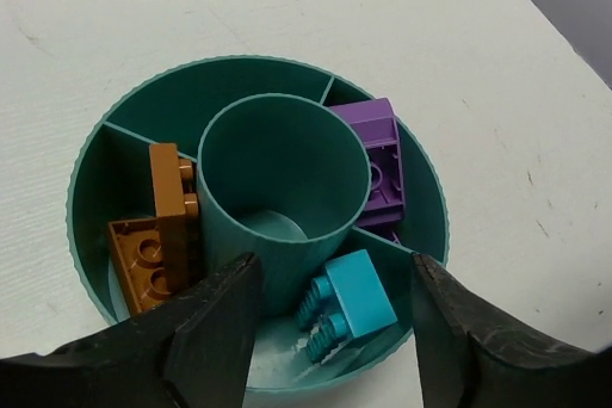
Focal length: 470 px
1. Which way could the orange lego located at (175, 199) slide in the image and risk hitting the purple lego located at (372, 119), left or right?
Right.
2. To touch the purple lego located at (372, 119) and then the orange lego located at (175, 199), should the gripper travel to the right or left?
Left.
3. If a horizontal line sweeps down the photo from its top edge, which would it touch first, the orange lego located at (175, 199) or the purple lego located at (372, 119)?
The purple lego.
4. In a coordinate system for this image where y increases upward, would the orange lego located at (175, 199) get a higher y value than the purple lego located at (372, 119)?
No.
